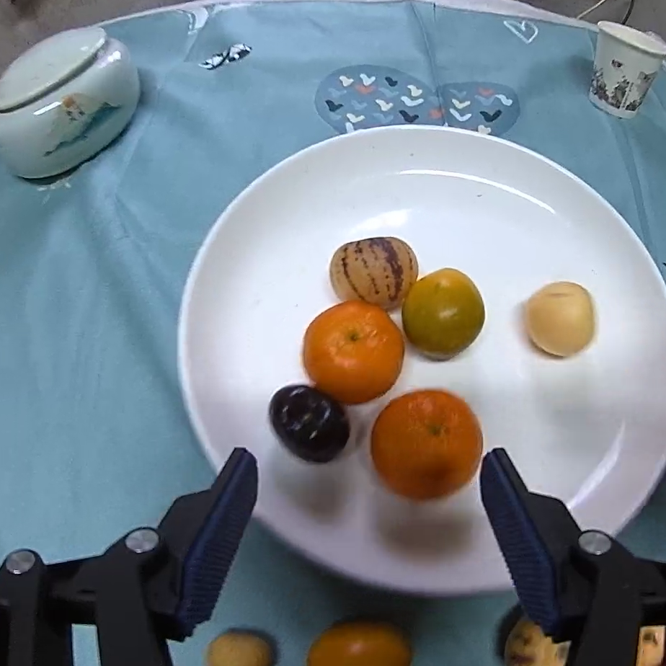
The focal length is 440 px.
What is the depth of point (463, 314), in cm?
19.2
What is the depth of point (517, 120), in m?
0.313
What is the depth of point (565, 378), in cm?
21.5
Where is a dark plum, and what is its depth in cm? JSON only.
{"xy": [310, 424], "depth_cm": 17.1}
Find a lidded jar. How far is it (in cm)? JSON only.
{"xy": [61, 104], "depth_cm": 22.1}
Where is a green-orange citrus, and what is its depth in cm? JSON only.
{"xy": [443, 313], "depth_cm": 19.1}
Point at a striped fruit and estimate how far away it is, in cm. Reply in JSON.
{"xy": [375, 269], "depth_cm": 19.5}
